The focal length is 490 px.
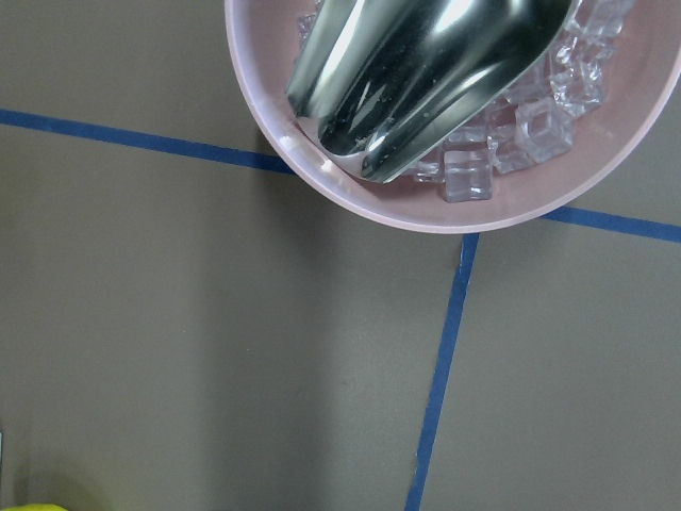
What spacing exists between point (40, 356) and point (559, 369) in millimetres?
364

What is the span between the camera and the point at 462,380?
332 millimetres

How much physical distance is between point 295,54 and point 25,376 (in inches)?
11.88

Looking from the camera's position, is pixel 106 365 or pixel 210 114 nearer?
pixel 210 114

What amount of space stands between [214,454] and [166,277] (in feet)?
0.435

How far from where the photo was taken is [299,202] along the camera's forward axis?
0.326 metres

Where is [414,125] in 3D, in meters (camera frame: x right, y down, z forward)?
(0.036, -0.064, 0.246)

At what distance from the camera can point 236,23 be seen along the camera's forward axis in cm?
22.5

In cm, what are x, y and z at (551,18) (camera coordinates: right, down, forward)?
(9.2, -10.3, 21.4)

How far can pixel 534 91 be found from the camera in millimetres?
258

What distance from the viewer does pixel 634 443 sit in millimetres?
327

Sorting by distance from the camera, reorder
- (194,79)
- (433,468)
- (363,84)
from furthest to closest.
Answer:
(433,468), (194,79), (363,84)

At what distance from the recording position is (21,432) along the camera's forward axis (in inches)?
14.47

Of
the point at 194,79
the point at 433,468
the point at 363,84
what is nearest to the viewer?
the point at 363,84

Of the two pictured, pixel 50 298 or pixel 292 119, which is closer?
pixel 292 119

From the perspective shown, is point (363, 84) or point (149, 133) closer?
point (363, 84)

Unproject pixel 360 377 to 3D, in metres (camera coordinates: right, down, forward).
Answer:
(0.013, 0.085, 0.338)

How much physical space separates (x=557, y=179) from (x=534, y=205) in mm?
24

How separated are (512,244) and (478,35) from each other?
0.139 meters

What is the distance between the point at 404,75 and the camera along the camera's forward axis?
0.786ft

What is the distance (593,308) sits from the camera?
0.318 m

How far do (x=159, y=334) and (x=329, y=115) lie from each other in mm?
201

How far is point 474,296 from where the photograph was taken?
0.323 metres
